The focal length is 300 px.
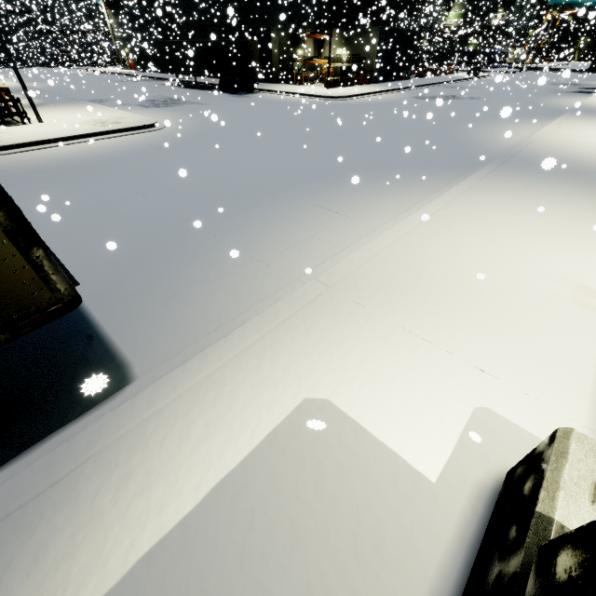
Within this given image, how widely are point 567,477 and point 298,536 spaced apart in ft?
6.55

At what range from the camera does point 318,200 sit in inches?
338

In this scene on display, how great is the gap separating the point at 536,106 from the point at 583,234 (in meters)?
24.3

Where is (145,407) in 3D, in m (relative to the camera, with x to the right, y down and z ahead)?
(-1.68, 1.21, 3.30)

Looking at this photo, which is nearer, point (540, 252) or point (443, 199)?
point (540, 252)

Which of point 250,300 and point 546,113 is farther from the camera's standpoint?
point 546,113

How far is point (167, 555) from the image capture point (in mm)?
2369

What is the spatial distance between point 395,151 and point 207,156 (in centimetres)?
790

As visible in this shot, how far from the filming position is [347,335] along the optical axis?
417cm

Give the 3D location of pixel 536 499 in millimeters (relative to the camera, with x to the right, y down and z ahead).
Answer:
(1544, 1303, 1926)

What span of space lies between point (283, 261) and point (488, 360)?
12.8ft

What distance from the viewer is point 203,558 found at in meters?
2.36

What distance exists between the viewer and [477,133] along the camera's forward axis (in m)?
15.5

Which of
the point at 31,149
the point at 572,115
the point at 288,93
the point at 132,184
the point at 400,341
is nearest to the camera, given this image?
the point at 400,341

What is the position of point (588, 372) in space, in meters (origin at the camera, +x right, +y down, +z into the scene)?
(3.62, 0.93, 3.71)

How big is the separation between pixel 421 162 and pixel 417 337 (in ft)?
32.4

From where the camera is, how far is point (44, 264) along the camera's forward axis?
257 centimetres

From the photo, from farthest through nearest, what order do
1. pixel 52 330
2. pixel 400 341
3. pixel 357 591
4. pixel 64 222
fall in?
1. pixel 64 222
2. pixel 52 330
3. pixel 400 341
4. pixel 357 591

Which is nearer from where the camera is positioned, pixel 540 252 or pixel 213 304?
pixel 213 304

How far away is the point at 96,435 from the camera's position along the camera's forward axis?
3051 millimetres

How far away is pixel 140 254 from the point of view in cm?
632

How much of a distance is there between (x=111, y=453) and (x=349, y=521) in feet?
7.71

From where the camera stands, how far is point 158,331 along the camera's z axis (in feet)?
15.1
